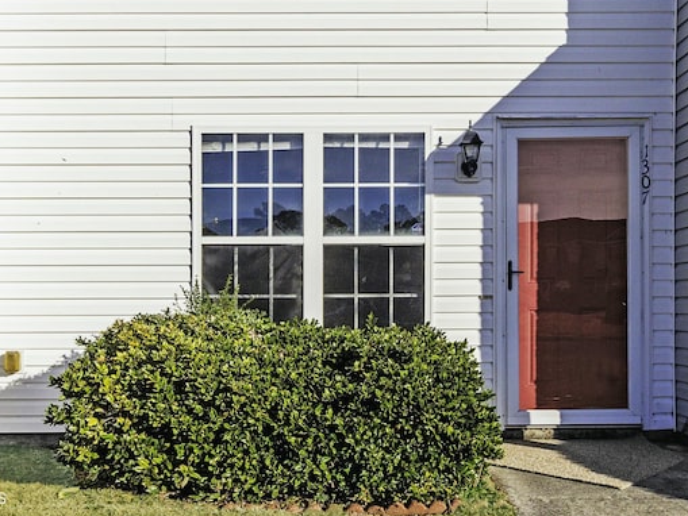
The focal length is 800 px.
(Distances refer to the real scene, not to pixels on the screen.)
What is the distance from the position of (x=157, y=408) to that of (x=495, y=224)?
9.09 feet

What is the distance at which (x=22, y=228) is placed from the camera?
5.62 metres

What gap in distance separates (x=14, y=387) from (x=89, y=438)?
1730 millimetres

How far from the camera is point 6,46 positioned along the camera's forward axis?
5.62m

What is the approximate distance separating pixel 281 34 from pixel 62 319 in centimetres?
254

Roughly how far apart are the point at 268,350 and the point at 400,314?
1.60m

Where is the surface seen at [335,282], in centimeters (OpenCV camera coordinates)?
(-6, 18, 565)

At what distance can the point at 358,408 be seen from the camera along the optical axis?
408 centimetres

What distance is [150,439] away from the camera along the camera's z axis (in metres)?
4.17

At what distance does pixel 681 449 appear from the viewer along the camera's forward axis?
213 inches

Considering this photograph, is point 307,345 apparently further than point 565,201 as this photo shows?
No

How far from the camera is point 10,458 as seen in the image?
5.12 meters

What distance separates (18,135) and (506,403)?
3.94 m

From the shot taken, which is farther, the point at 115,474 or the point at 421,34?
the point at 421,34

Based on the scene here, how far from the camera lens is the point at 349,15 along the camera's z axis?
5668mm

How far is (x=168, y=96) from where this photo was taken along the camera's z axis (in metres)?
5.65

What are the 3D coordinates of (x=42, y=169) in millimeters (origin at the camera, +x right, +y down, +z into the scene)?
(-2137, -628, 5620)

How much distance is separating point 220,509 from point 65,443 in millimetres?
905

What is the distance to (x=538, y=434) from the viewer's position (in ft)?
18.7

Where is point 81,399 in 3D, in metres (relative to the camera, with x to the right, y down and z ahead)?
(-1.39, 0.75, 4.22)

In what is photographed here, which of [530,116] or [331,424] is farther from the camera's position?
[530,116]
